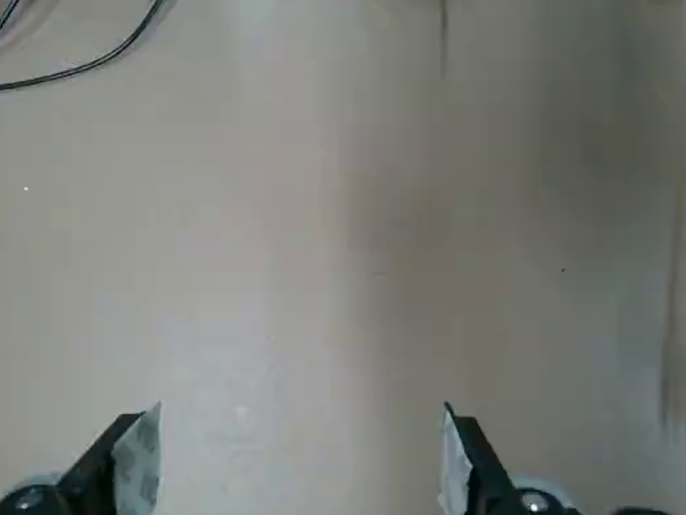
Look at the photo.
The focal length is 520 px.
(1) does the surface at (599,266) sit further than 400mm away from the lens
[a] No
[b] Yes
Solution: [b] Yes
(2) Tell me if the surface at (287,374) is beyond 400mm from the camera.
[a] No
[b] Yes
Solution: [b] Yes
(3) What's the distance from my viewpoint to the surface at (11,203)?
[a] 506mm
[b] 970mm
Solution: [a] 506mm
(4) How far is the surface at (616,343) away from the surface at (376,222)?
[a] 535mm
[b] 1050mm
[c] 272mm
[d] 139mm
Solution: [c] 272mm
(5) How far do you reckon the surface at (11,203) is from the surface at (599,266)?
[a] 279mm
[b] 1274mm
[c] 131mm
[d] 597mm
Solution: [d] 597mm
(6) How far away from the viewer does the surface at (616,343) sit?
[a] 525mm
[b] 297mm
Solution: [a] 525mm
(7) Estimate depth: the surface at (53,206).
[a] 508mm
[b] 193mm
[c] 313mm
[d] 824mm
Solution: [a] 508mm
